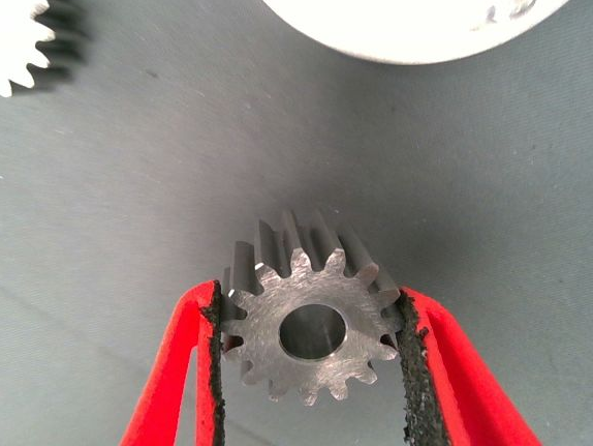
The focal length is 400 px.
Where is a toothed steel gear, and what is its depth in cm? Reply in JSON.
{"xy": [320, 301], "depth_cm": 8.7}
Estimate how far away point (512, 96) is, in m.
0.135
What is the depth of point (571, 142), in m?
0.140
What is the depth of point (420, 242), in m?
0.153
